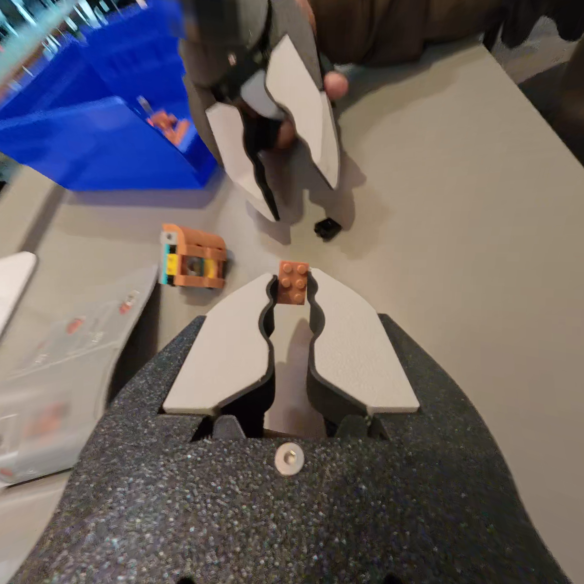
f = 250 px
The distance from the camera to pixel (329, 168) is 166 mm.
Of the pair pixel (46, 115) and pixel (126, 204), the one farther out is pixel (126, 204).
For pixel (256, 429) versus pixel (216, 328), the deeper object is pixel (256, 429).
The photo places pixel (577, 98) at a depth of 201 mm.
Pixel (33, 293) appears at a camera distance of 296 mm.
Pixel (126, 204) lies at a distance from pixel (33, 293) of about 153 mm.
